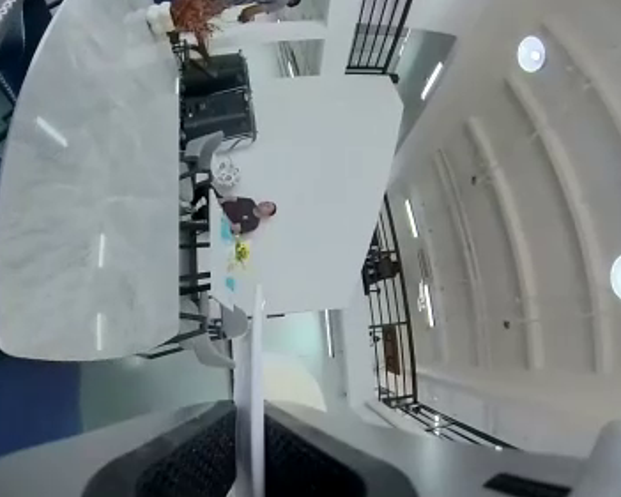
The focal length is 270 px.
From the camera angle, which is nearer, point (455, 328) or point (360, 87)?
point (360, 87)

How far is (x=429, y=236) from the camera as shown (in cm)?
714.6

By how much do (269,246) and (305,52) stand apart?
4147mm

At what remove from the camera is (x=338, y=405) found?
4.88m

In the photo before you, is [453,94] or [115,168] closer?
[115,168]

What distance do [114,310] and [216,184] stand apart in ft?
10.22

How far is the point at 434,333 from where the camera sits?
6.86 meters

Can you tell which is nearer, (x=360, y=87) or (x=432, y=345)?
(x=360, y=87)

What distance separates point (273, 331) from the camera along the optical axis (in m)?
4.92

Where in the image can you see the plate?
(248, 381)

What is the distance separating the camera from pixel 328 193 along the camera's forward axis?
3749 millimetres

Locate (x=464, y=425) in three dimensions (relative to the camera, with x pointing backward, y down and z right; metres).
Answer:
(-3.221, 2.366, 2.283)

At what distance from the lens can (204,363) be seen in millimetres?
1565

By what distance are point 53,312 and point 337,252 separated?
136.06 inches

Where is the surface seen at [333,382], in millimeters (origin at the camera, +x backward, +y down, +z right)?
(-4990, 2625, 541)

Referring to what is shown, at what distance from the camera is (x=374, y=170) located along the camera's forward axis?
4005 millimetres

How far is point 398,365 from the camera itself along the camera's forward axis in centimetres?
487.8

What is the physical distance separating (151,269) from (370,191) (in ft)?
12.00
